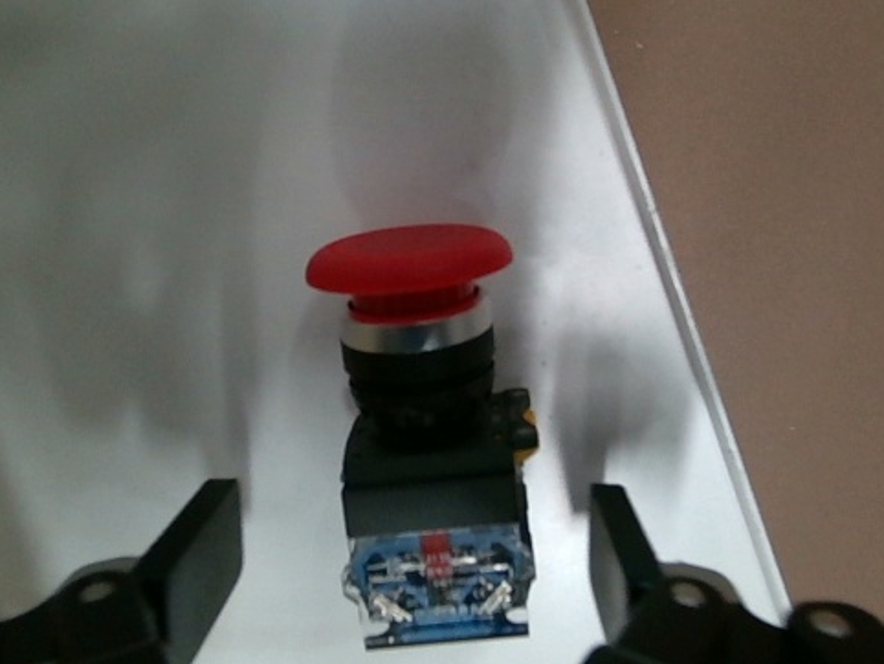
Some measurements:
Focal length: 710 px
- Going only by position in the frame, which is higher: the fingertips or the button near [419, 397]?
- In the frame, the button near [419, 397] appears higher than the fingertips.
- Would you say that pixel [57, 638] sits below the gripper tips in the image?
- Yes.
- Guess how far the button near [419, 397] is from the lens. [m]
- The distance between the lens and the button near [419, 397] is 0.134 m.
